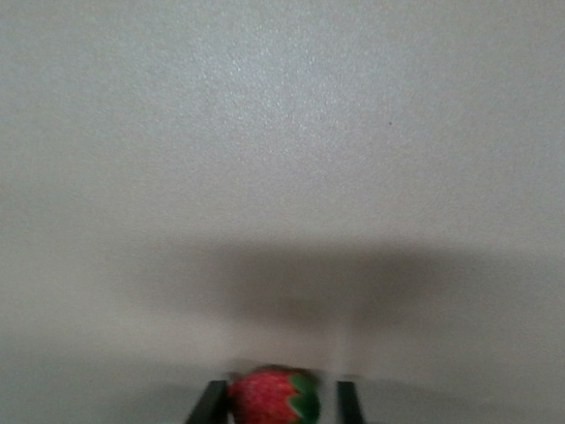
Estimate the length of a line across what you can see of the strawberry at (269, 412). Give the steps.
Physical size ~ 3.3 cm
Edge pixels: (235, 421), (318, 400)
Apparent size = sqrt((318 - 235)**2 + (421 - 400)**2) = 86 px
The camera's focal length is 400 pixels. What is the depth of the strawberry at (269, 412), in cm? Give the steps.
Depth = focal length * physical size / apparent size = 400 * 3.3 / 86 = 15.3 cm
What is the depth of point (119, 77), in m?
0.145
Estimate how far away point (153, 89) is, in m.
0.145
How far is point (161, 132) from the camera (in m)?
0.148
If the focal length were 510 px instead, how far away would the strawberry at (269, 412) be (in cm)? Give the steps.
Depth = focal length * physical size / apparent size = 510 * 3.3 / 86 = 19.6 cm
